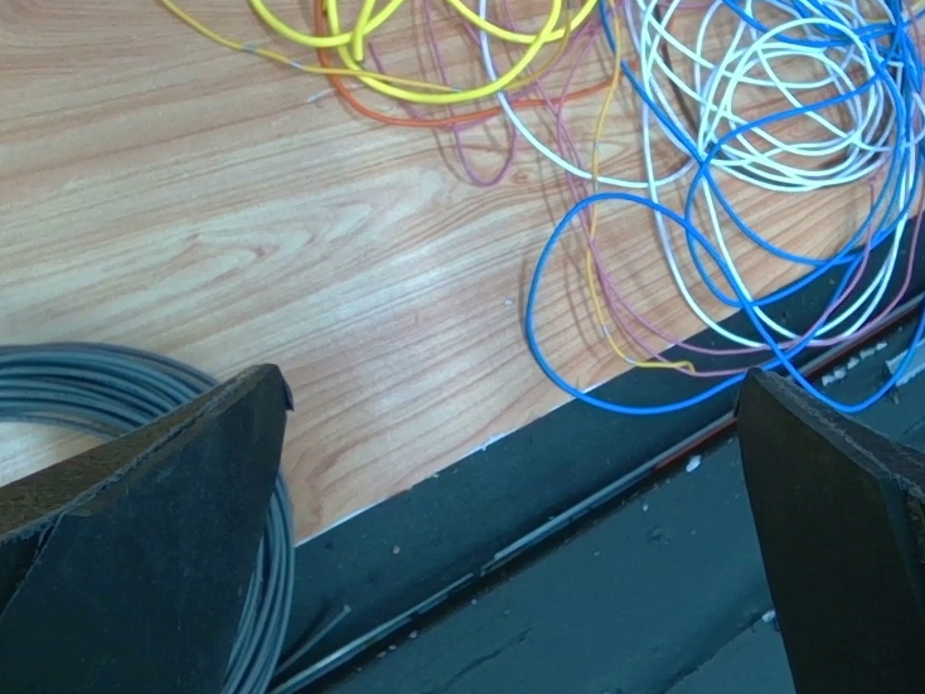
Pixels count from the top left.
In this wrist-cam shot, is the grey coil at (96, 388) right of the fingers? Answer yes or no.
no
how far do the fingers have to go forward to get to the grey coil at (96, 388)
2.9 centimetres
